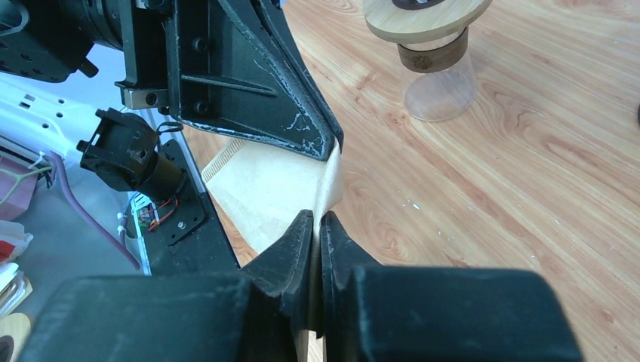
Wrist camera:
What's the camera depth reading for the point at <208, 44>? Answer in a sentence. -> It's roughly 15.5 centimetres from the lens.
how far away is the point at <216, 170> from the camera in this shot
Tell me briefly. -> Around 19.0 centimetres.
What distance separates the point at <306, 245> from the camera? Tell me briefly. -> About 10.1 centimetres from the camera.
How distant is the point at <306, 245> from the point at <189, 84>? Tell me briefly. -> roughly 10.5 centimetres
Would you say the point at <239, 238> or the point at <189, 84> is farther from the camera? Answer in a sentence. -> The farther one is the point at <239, 238>.
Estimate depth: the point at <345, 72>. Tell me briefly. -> 49.7 centimetres or so.
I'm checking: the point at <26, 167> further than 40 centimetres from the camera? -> yes
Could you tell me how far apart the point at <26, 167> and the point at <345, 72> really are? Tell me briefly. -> About 67.2 centimetres, straight-line.
